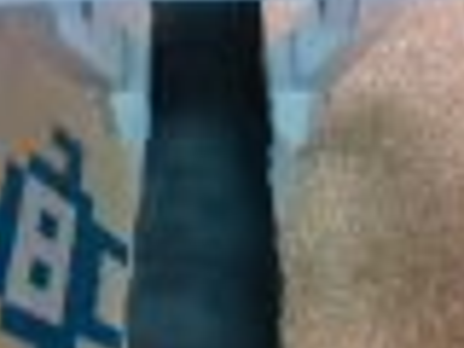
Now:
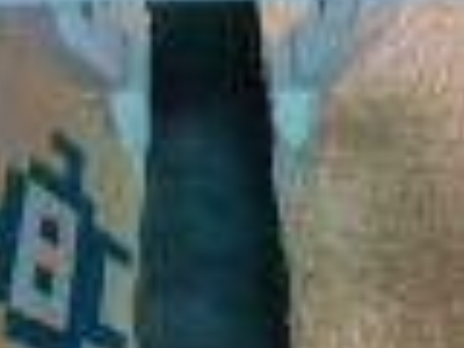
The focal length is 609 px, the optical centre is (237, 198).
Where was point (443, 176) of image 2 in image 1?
out of view
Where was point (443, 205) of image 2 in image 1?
out of view
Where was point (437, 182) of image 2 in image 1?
out of view
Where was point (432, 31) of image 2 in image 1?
out of view
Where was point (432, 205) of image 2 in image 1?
out of view
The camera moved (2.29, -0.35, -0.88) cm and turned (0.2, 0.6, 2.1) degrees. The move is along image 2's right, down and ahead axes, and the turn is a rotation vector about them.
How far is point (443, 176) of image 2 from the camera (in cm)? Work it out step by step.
In image 1: out of view, so can't triangulate
Estimated depth ≈ 26.2 cm
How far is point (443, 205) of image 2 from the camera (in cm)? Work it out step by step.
In image 1: out of view, so can't triangulate
Estimated depth ≈ 25.7 cm
